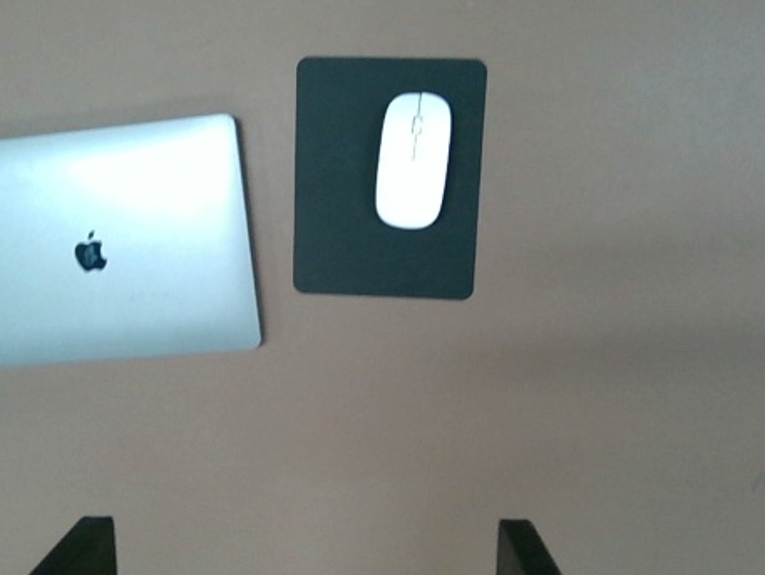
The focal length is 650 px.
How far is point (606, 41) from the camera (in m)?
0.543
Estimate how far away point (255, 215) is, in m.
0.593
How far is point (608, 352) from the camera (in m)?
0.591
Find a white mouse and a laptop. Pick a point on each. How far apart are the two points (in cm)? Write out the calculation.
White mouse: at (417, 124), depth ≈ 54.7 cm
Laptop: at (91, 245), depth ≈ 60.1 cm
Difference in the image plane ≈ 31.2 cm
Depth difference = 60.1 − 54.7 = 5.4 cm
Total distance = √(difference in the image plane² + depth difference²) = √(31.2² + 5.4²) = 31.7 cm
